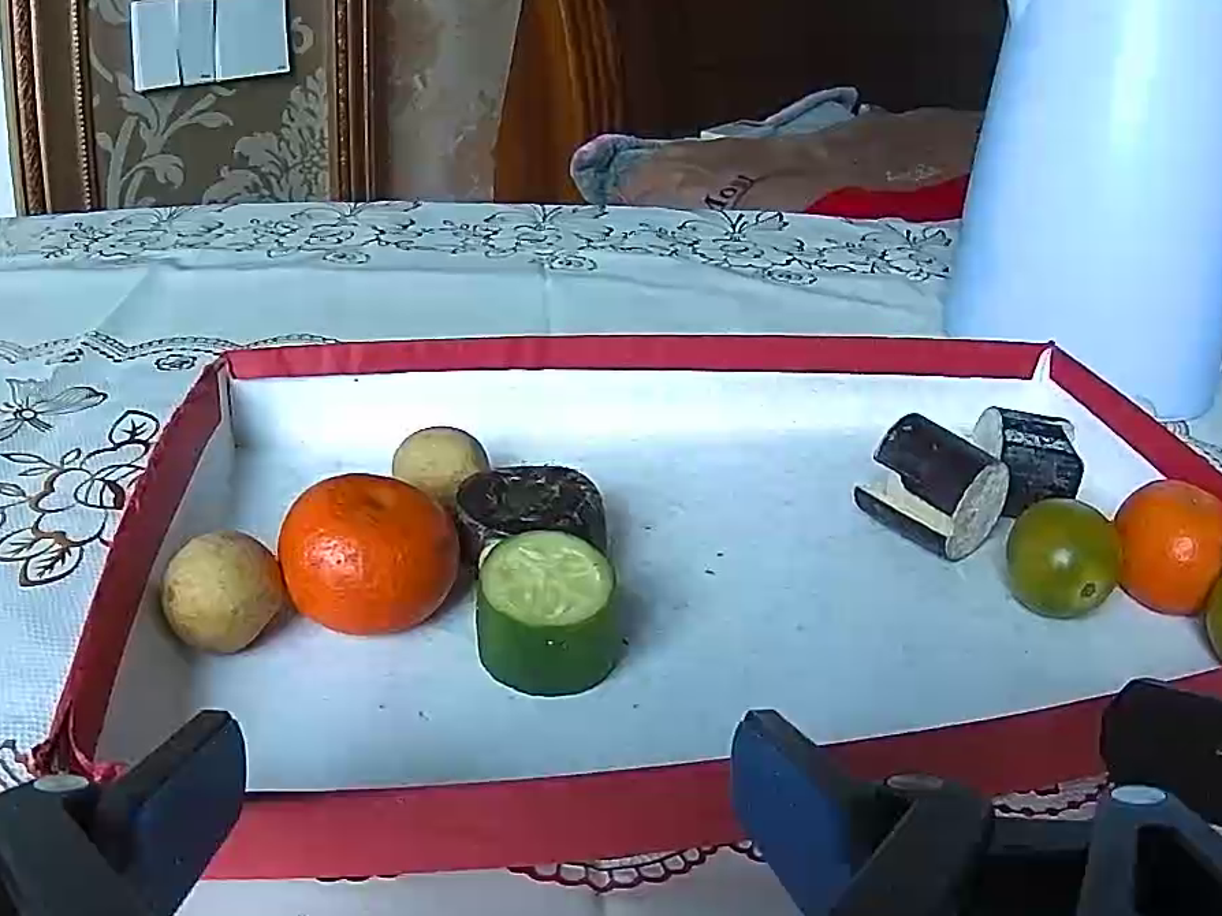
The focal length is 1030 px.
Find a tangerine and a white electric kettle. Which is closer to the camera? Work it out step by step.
Tangerine: pixel (367, 544), depth ≈ 23.7 cm
White electric kettle: pixel (1111, 237), depth ≈ 37.7 cm
Compare the depths: 23.7 < 37.7
Answer: tangerine
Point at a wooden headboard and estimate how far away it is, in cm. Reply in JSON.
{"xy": [686, 2], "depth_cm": 129.6}
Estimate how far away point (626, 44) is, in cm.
122.1
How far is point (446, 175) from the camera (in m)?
1.266
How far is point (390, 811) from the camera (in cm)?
17.0
